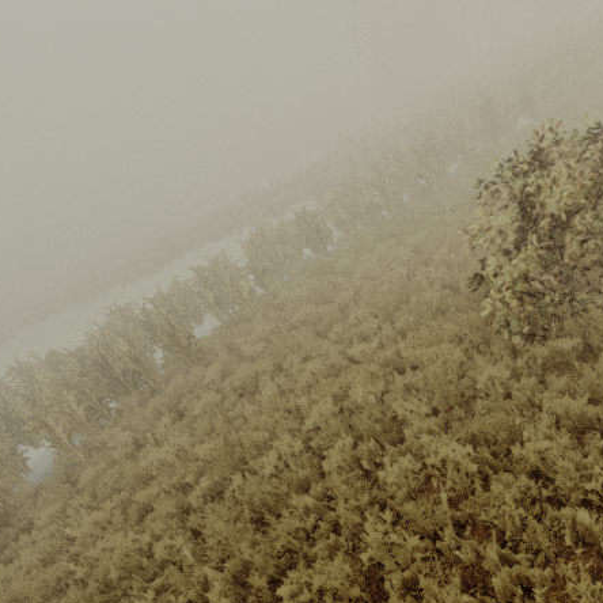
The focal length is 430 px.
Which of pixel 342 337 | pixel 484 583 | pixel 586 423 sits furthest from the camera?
pixel 342 337

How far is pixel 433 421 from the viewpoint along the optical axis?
17.3 ft

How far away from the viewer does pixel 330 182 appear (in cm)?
2907

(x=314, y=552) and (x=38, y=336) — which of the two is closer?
(x=314, y=552)

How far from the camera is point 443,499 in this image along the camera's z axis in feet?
13.9

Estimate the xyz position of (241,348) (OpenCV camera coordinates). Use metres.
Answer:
(-1.42, 1.20, 10.75)

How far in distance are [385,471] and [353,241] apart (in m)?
9.58

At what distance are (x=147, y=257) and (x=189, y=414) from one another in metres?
26.9

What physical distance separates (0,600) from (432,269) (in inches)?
377

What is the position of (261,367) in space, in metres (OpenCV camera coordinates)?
(-0.80, 1.41, 9.07)

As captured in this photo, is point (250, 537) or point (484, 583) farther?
point (250, 537)

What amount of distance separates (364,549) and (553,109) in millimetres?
18883

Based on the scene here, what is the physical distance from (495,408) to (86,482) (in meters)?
8.27

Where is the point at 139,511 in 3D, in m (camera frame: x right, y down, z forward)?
(-2.73, 3.60, 7.40)

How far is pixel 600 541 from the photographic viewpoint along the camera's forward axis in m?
3.33

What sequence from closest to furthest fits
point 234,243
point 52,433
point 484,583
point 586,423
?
1. point 484,583
2. point 586,423
3. point 52,433
4. point 234,243

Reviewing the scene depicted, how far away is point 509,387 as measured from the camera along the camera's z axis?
5.33 metres

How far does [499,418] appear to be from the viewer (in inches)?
180

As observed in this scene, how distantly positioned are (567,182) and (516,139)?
39.9ft

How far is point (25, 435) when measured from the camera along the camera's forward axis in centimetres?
1320

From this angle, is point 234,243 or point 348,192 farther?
point 234,243

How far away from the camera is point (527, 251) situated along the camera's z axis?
577cm
